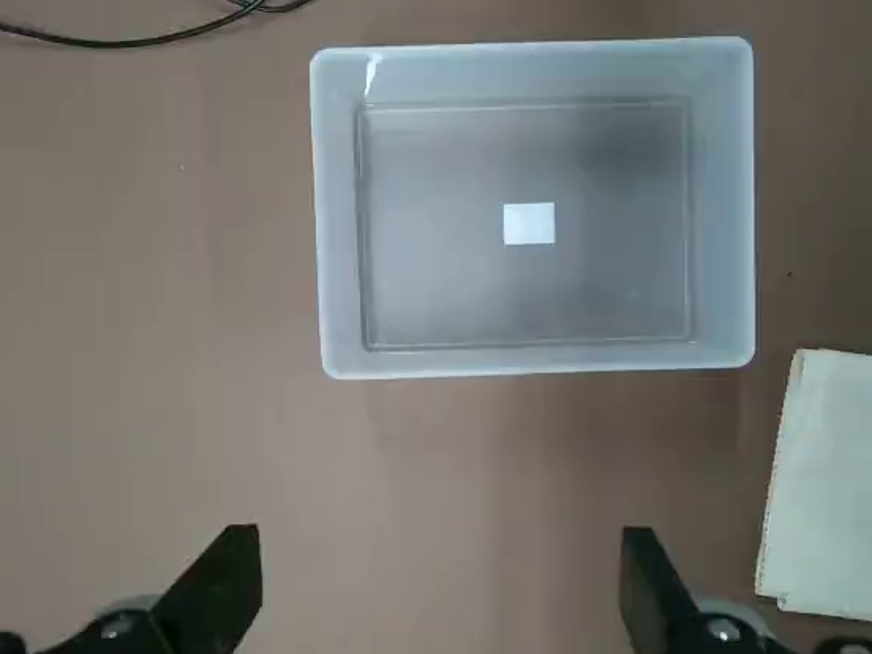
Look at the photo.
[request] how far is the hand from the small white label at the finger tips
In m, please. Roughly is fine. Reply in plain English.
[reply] About 0.43 meters from the small white label.
